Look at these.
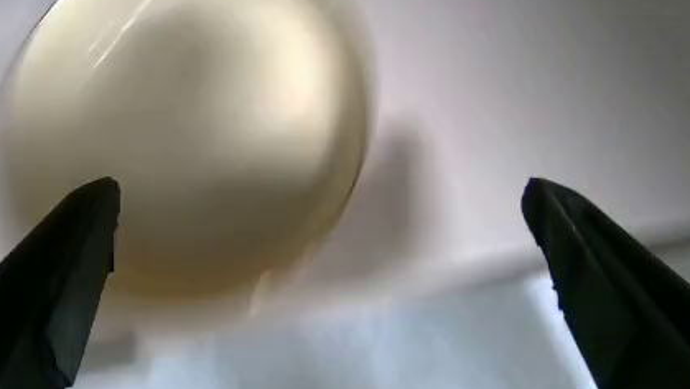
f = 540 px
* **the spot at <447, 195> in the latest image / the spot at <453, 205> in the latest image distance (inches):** 0.2
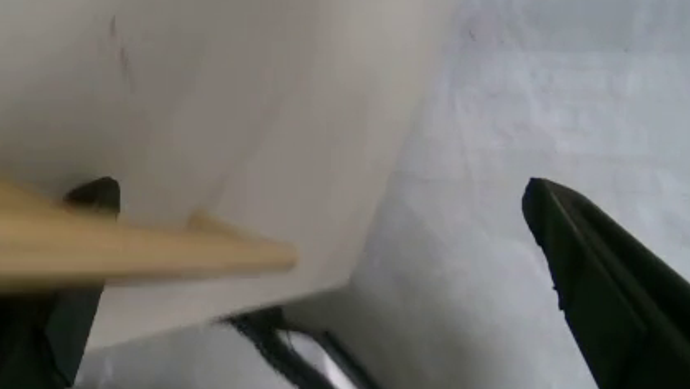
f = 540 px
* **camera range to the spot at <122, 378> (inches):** 21.5
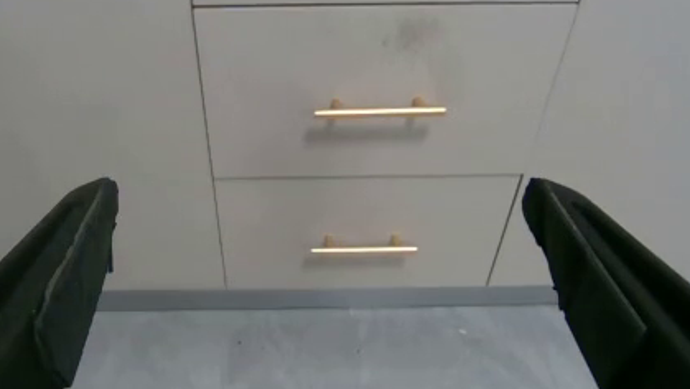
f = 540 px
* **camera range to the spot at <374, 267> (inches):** 34.3
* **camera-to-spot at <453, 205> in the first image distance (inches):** 8.5
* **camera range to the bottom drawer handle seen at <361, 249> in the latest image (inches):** 32.1
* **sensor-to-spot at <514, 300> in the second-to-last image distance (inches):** 29.3
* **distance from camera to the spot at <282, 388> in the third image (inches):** 32.0
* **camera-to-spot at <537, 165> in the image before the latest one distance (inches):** 30.0
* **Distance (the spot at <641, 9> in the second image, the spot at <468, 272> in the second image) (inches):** 16.5
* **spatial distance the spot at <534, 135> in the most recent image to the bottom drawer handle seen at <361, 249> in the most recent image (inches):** 11.1
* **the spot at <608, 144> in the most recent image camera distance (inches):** 29.2
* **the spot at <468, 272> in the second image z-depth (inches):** 29.8
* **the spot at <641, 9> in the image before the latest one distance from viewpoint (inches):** 30.3
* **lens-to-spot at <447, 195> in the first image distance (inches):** 8.5
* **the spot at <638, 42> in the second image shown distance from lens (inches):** 30.1
